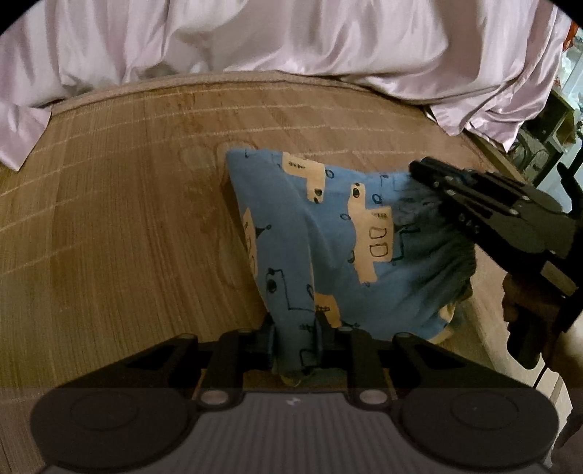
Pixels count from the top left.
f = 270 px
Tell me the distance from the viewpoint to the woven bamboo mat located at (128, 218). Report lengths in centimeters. The woven bamboo mat located at (128, 218) sits about 20.9 centimeters away.
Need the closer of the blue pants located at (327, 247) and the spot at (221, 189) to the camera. Should be the blue pants located at (327, 247).
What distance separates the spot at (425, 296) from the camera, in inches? The camera is 7.5 inches from the spot at (425, 296).
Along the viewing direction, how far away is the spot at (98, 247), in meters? Estimated at 0.186 meters.
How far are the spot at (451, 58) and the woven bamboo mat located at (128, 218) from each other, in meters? It comes to 0.671 meters.
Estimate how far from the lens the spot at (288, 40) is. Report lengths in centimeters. Roughly 41.4 centimeters.
